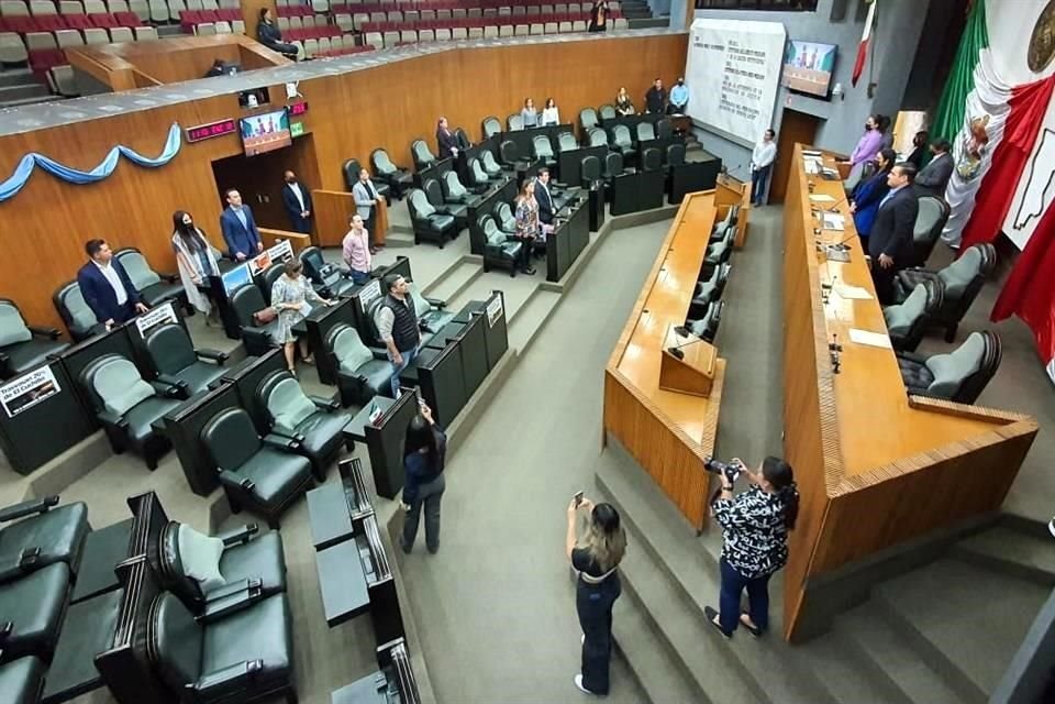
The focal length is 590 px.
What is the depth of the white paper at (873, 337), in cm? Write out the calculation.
Endpoints: (848, 335), (890, 341)
Real size ≈ 29.1 cm
Size in pixels = √((890 − 848)² + (341 − 335)²) = 42 px
Depth = focal length × real size ÷ size in pixels = 590 × 29.1 ÷ 42 = 408.8 cm
